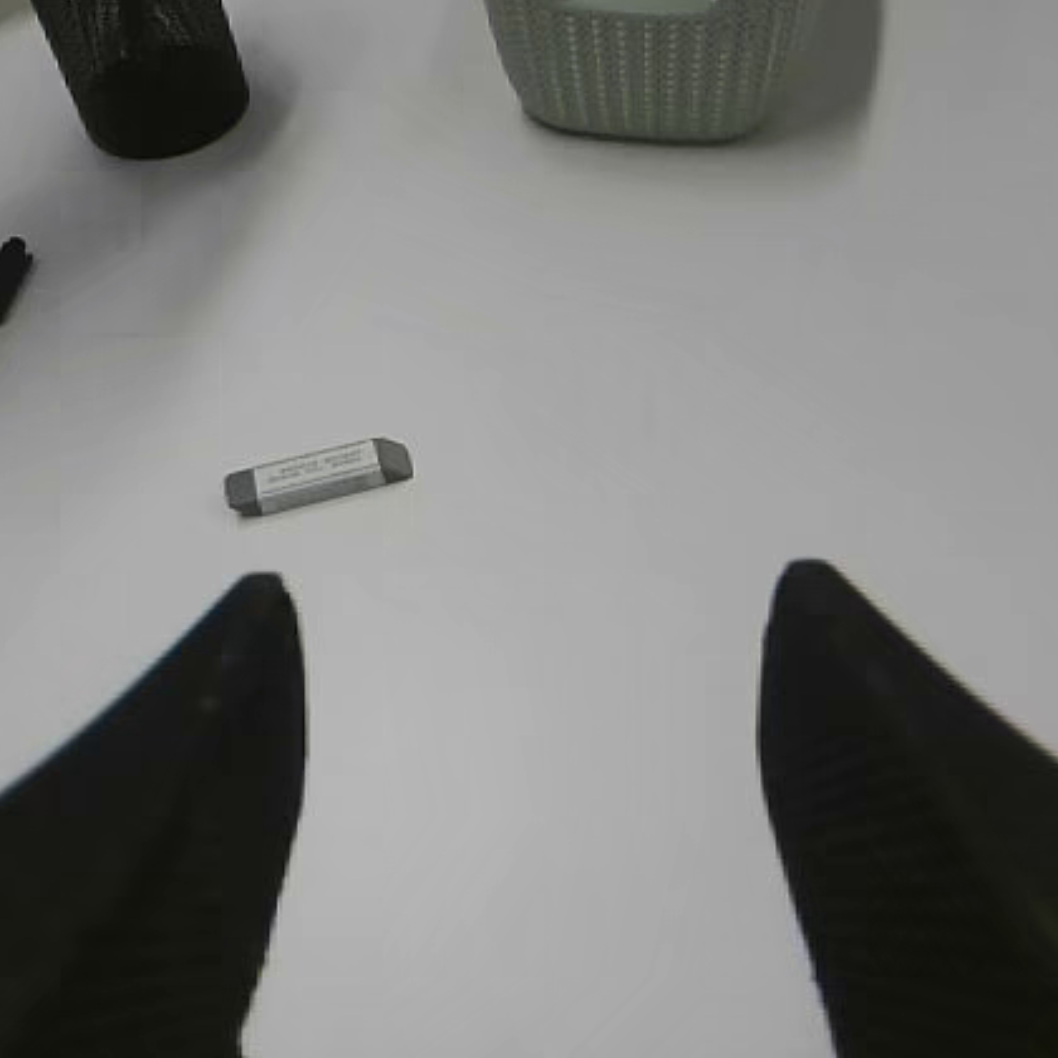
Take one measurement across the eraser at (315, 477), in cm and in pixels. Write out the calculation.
Physical size ≈ 6.5 cm
Edges: (225, 500), (408, 454)
Apparent size = √((408 - 225)² + (500 - 454)²) = 189 px
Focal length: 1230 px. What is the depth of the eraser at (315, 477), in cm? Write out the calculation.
Depth = focal length · physical size / apparent size = 1230 · 6.5 / 189 = 42.3 cm
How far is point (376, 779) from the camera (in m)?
0.370
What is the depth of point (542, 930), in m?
0.339
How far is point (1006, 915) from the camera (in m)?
0.067
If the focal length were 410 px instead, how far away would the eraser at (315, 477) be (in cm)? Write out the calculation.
Depth = focal length · physical size / apparent size = 410 · 6.5 / 189 = 14.1 cm
